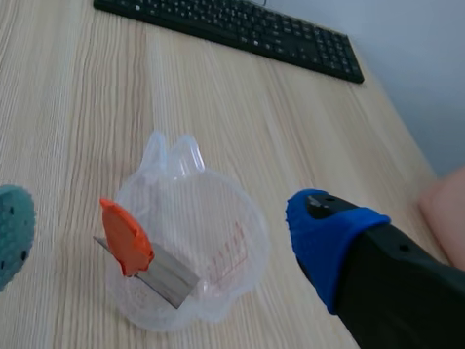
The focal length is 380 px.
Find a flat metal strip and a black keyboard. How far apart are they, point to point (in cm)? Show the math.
Flat metal strip: pixel (170, 280), depth ≈ 27.8 cm
Black keyboard: pixel (228, 19), depth ≈ 54.2 cm
Offset in the image plane ≈ 31.7 cm
Depth offset = 54.2 - 27.8 = 26.4 cm
Total distance = √(offset in the image plane² + depth offset²) = √(31.7² + 26.4²) = 41.3 cm
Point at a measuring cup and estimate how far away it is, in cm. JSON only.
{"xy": [228, 245], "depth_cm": 26.1}
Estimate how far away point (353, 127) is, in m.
0.51
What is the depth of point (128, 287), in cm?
27.4
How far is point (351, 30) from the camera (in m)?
0.68
